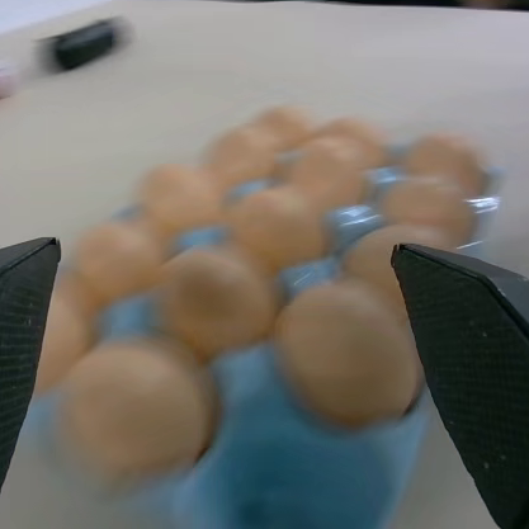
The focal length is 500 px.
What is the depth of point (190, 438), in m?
0.127
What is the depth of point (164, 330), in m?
0.160
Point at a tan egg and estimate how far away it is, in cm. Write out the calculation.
Location: (137, 411)
Edges: (63, 415), (214, 402)
Size in the image = sqrt((214 - 63)^2 + (415 - 402)^2) = 152 px
Physical size ≈ 4.0 cm
Distance from the camera = focal length * physical size / size in the image = 500 * 4.0 / 152 = 13.2 cm
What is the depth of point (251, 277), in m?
0.164
